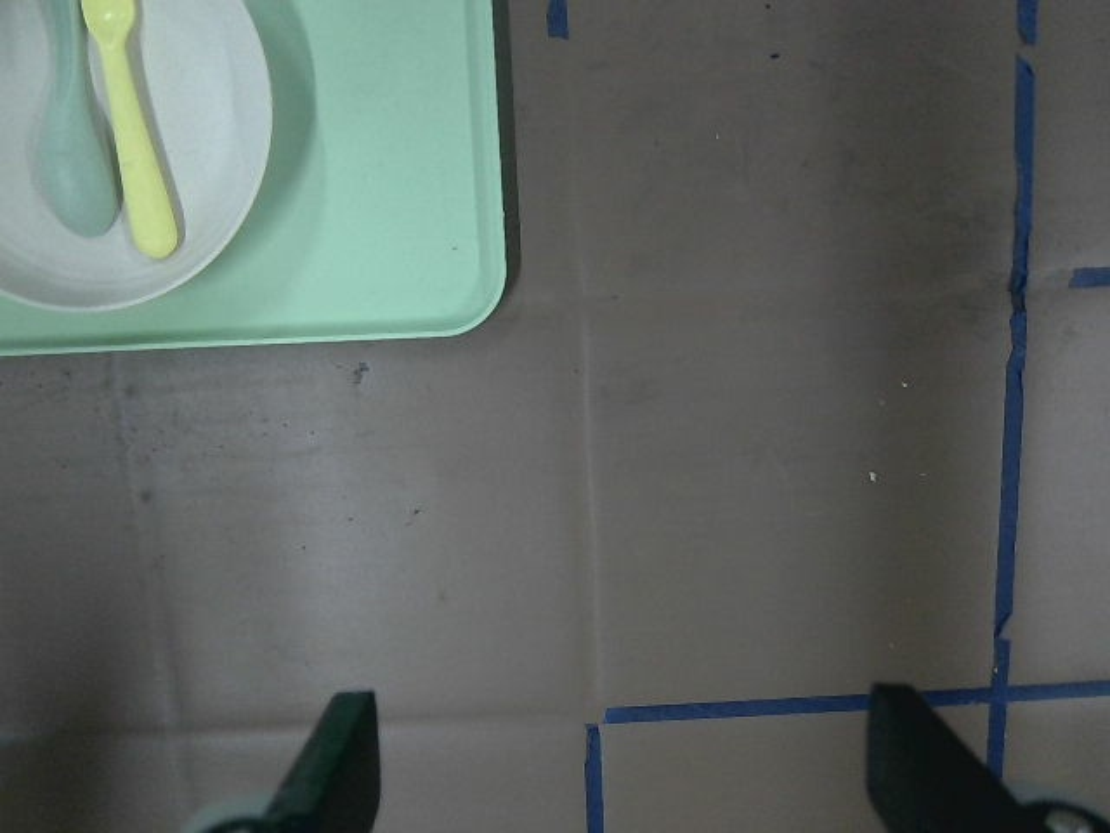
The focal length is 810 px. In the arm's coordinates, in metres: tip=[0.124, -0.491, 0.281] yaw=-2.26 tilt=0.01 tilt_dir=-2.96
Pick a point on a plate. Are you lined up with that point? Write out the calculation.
Plate: at (198, 52)
Spot straight below the gripper: (582, 468)
Offset right in the picture: about -0.186 m
Offset up in the picture: about 0.218 m
Picture right, in the arm's axes = (cos(yaw), sin(yaw)) = (cos(-2.26), sin(-2.26)) = (-0.636, -0.772)
Picture up, in the arm's axes = (-sin(yaw), cos(yaw)) = (0.772, -0.636)
Move = offset right * picture right + offset up * picture up = -0.186 * (-0.636, -0.772) + 0.218 * (0.772, -0.636) = (0.287, 0.005) m
Goal = tip + move = (0.124, -0.491) + (0.287, 0.005) = (0.411, -0.486) m
Length of the move = sqrt(0.287^2 + 0.005^2) = 0.287 m
Lined up (within 0.02 m)? 0.287 >= 0.02, so no
